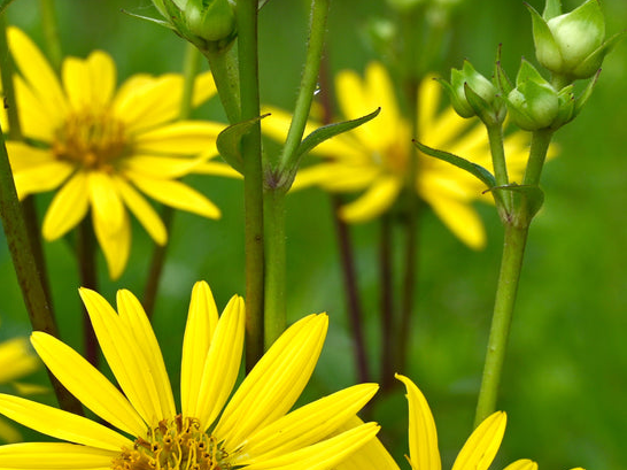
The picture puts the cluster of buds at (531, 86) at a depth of 0.223 m.
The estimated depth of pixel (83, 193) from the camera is 0.315 m.
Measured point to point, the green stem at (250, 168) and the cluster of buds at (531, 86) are 0.043 m apart.
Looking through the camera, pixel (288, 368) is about 0.226 m away.
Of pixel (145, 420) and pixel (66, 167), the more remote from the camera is pixel (66, 167).
